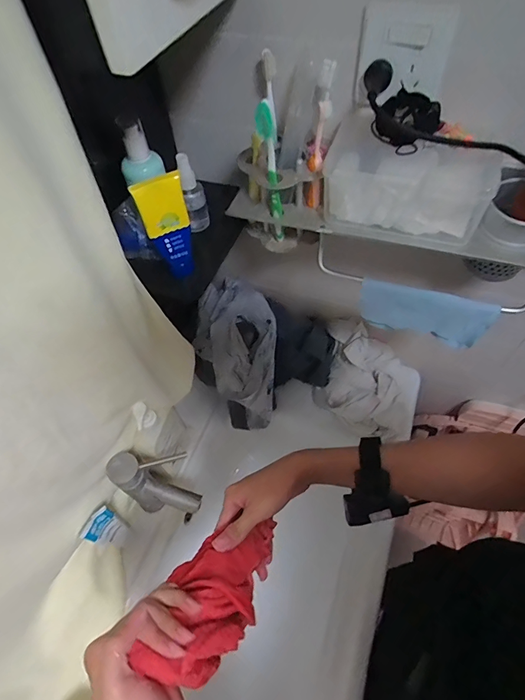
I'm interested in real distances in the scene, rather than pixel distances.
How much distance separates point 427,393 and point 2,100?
81.2cm

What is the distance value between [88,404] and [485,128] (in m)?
0.533

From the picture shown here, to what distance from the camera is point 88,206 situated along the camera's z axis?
0.361 m

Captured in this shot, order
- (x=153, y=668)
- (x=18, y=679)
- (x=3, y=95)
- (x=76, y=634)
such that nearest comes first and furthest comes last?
(x=3, y=95) < (x=153, y=668) < (x=18, y=679) < (x=76, y=634)

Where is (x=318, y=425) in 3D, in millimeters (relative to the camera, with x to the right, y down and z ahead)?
(109, 147, 761)

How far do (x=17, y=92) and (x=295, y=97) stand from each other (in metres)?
0.305

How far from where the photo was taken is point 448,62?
39.0cm

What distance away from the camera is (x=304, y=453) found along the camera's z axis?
1.430 feet

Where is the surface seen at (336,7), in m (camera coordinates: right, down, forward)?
(0.076, -0.351, 0.399)

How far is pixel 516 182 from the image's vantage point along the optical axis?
0.420 metres

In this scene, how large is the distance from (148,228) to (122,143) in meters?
0.110

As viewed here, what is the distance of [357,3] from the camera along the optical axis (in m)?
0.389

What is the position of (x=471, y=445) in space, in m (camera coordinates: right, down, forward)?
(0.195, 0.090, 0.365)

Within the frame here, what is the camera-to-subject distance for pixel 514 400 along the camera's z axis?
2.429ft

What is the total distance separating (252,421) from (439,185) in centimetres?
52.4

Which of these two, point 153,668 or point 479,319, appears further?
point 479,319

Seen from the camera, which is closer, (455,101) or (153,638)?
(153,638)

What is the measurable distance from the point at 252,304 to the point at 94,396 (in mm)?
361

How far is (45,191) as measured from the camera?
11.78 inches

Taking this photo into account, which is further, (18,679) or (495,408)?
(495,408)

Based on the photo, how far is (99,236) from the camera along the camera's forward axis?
0.383 meters

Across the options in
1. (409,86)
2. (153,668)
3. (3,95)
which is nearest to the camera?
(3,95)

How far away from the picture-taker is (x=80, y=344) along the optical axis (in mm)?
402
